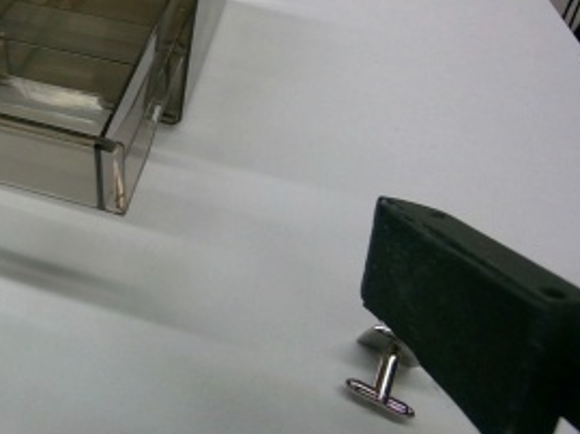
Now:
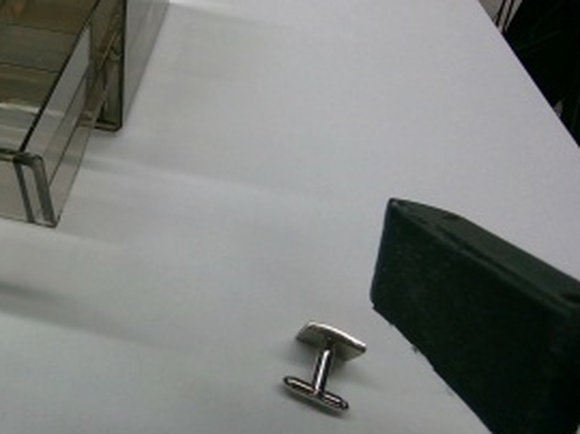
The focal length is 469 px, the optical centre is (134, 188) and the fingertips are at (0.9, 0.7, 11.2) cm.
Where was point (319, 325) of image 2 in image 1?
[386, 330]
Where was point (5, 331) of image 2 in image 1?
[67, 316]
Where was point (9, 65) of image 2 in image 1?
[79, 54]
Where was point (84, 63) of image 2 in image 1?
[152, 55]
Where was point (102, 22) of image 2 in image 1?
[168, 15]
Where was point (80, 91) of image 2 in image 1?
[145, 83]
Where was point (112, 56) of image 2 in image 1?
[178, 50]
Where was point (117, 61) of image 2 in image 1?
[182, 54]
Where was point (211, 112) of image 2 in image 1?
[269, 110]
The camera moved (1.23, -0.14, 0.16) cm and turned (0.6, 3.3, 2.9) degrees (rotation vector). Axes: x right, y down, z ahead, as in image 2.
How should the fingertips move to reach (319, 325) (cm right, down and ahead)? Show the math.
Match in image 1: (386, 330)
Lens distortion: small
Without the rotation = (386, 330) rotated by (-0.6, -3.3, -2.9) degrees = (360, 319)
Disparity in x = 360 − 319 = 41 px
Pixels from centre = 360 − 134 = 226 px
Depth = (focal length × move right − pixels from centre × move ahead) ÷ disparity = (469 × 1.23 − 226 × 0.16) ÷ 41 = (576.87 − 36.16) ÷ 41 = 540.71 ÷ 41 = 13.2 cm
Right of the camera = (x − centre x) × depth ÷ focal length = (319 − 134) × 13.2 ÷ 469 = 5.2 cm
Down from the camera = (y − centre y) × depth ÷ focal length = (325 − 188) × 13.2 ÷ 469 = 3.9 cm
From the fingertips = (right, down, depth) − fingertips = (5.2, 3.9, 13.2) − (0.9, 0.7, 11.2) = (4.3, 3.2, 2.0) cm
Between the fingers? no
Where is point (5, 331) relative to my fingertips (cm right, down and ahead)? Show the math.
Match in image 1: (67, 316)
Lens distortion: small
Without the rotation = (67, 316) rotated by (-0.6, -3.3, -2.9) degrees = (46, 327)
Disparity in x = 46 − 5 = 41 px
Pixels from centre = 46 − 134 = -88 px
Depth = (focal length × move right − pixels from centre × move ahead) ÷ disparity = (469 × 1.23 − (-88) × 0.16) ÷ 41 = (576.87 − (-14.08)) ÷ 41 = 590.95 ÷ 41 = 14.4 cm
Right of the camera = (x − centre x) × depth ÷ focal length = (5 − 134) × 14.4 ÷ 469 = -4.0 cm
Down from the camera = (y − centre y) × depth ÷ focal length = (331 − 188) × 14.4 ÷ 469 = 4.4 cm
From the fingertips = (right, down, depth) − fingertips = (-4.0, 4.4, 14.4) − (0.9, 0.7, 11.2) = (-4.9, 3.7, 3.2) cm
Between the fingers? no
